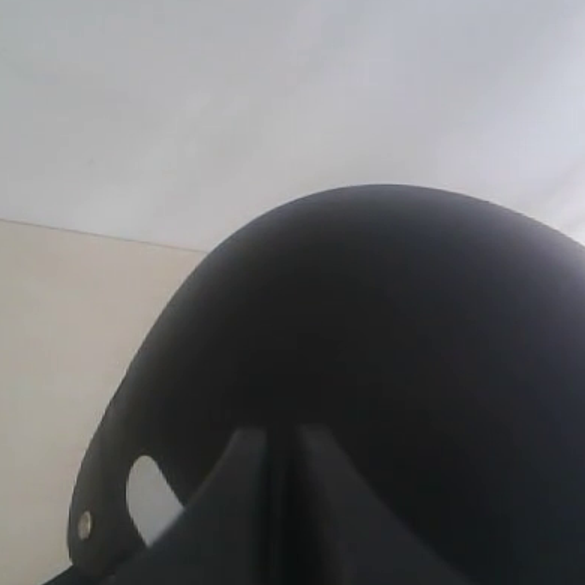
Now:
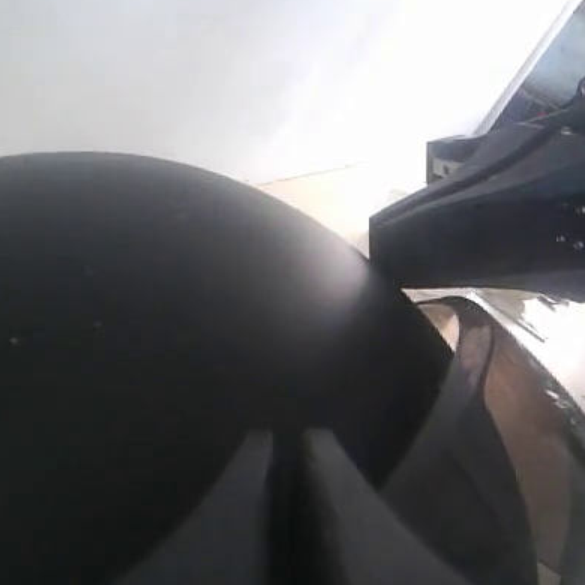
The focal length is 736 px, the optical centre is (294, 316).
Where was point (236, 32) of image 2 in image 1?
[458, 158]
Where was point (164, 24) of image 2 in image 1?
[409, 133]
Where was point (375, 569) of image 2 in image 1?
on the gripper
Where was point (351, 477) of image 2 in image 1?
on the gripper
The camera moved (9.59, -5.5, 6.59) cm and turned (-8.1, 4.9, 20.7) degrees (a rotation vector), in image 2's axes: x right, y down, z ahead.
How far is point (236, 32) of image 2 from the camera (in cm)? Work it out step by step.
Match in image 1: (458, 158)
Lens distortion: small
With the camera's turn undone = (458, 158) rotated by (8.1, -4.9, -20.7) degrees = (313, 11)
Disparity in x = 313 - 236 = 77 px
Pixels from centre = 313 - 294 = 19 px
Depth = (focal length × move right - pixels from centre × move ahead) / disparity = (736 × 9.59 - 19 × 6.59) / 77 = (7058.24 - 125.21) / 77 = 6933.03 / 77 = 90.0 cm
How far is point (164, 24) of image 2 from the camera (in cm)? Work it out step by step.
Match in image 1: (409, 133)
Lens distortion: small
With the camera's turn undone = (409, 133) rotated by (8.1, -4.9, -20.7) degrees = (256, 2)
Disparity in x = 256 - 164 = 92 px
Pixels from centre = 256 - 294 = -38 px
Depth = (focal length × move right - pixels from centre × move ahead) / disparity = (736 × 9.59 - (-38) × 6.59) / 92 = (7058.24 - (-250.42)) / 92 = 7308.66 / 92 = 79.4 cm
